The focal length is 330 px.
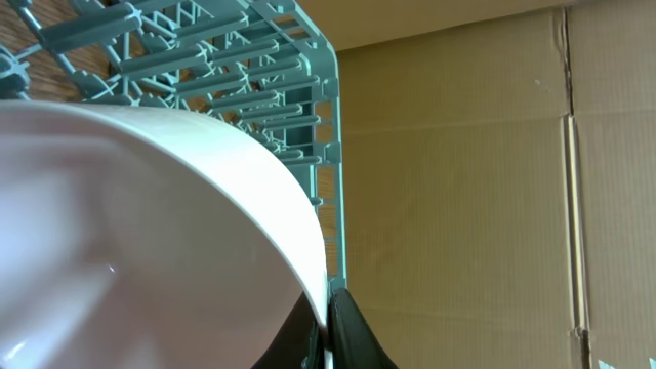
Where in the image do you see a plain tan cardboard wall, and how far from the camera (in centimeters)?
(462, 185), 64.0 centimeters

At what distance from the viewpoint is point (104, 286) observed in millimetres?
129

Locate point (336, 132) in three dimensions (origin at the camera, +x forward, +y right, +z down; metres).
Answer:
(0.465, 0.016, -0.070)

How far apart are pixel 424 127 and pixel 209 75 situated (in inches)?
18.49

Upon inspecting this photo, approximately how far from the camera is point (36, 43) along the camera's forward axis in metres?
0.203

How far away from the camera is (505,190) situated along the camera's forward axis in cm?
61.3

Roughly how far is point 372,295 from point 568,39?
60.3 centimetres

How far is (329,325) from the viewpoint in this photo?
76mm

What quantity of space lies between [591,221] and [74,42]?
72.5cm

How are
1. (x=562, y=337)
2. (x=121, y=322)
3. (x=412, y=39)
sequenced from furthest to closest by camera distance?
1. (x=412, y=39)
2. (x=562, y=337)
3. (x=121, y=322)

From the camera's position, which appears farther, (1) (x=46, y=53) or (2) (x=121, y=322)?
(1) (x=46, y=53)

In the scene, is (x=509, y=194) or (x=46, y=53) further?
(x=509, y=194)

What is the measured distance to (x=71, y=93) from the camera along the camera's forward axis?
225mm

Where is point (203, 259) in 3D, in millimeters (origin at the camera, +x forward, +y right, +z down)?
(137, -50, 32)

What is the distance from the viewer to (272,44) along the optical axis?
0.323 m

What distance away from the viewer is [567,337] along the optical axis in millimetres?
566

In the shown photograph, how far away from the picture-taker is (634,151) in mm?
549

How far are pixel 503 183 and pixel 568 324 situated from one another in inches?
10.28
